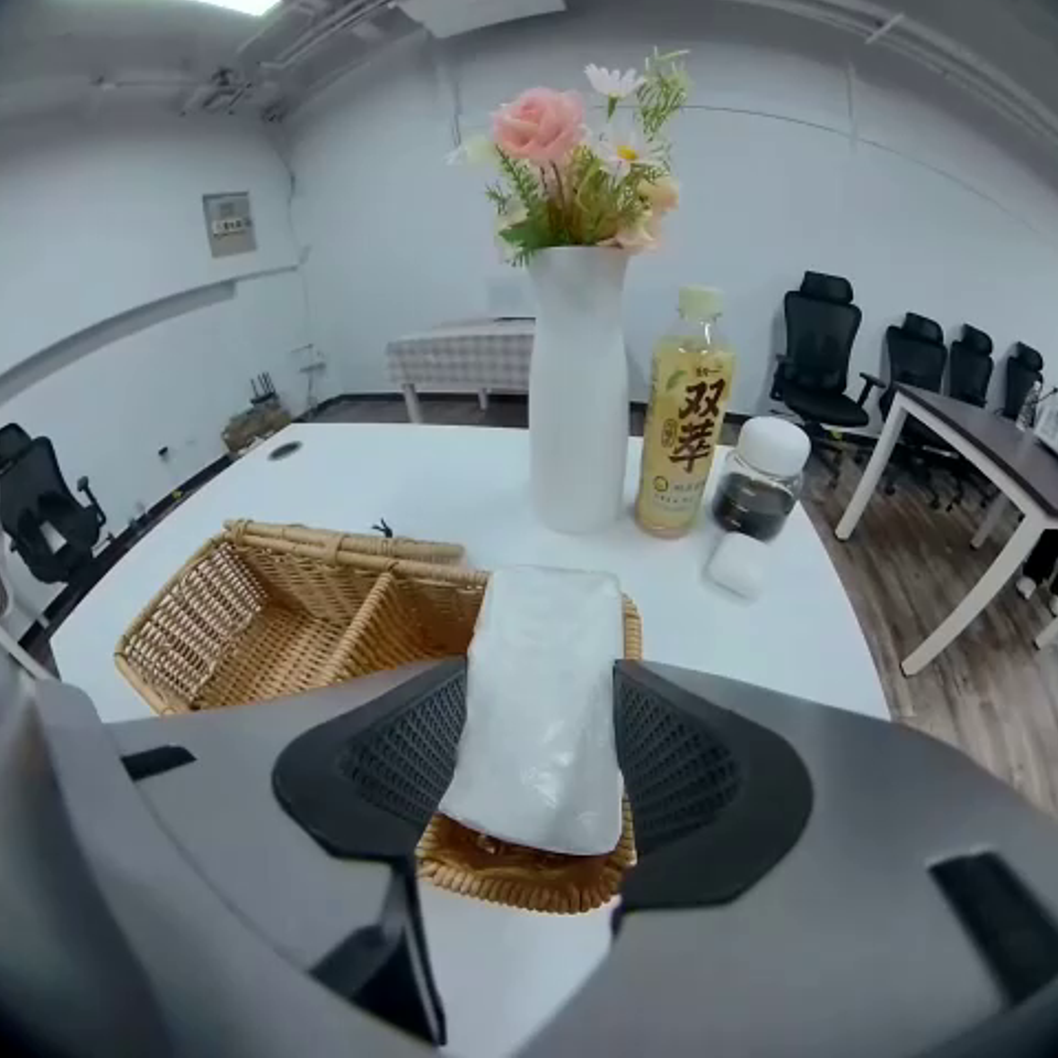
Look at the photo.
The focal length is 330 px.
the flower vase width across: 7.9 cm
3D distance between the tissue pack at (549, 611) and the counter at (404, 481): 34.2 cm
the flower vase at (580, 382)–the wicker box at (250, 589) distance: 32.2 cm
which farther the tissue pack vs the wicker box: the wicker box
